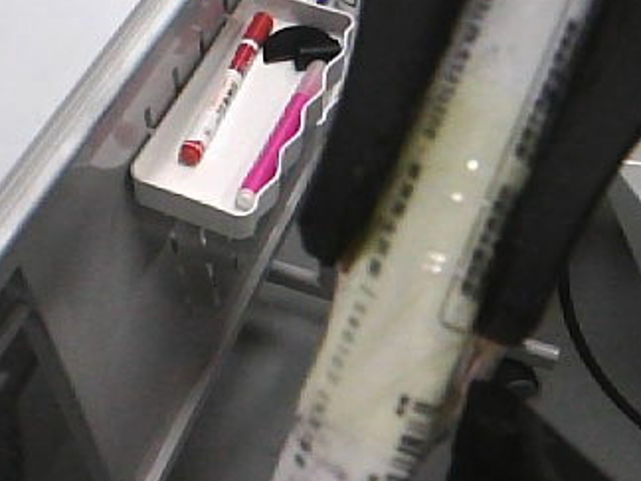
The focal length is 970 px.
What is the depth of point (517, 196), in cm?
10.2
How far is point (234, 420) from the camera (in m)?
1.257
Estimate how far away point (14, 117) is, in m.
0.417
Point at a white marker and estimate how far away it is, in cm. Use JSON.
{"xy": [392, 351], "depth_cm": 9.9}
